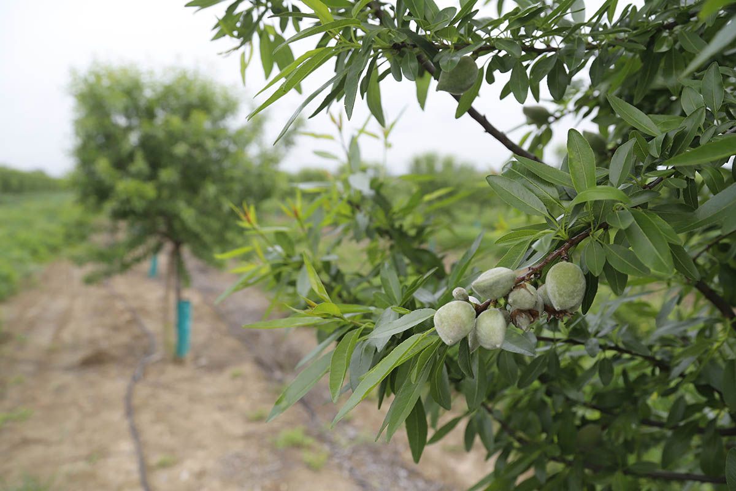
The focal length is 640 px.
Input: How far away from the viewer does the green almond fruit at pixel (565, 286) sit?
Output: approximately 0.446 metres
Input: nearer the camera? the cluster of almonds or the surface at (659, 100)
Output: the cluster of almonds
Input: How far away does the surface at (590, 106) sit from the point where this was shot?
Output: approximately 0.615 metres
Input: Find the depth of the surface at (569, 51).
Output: approximately 0.524 metres
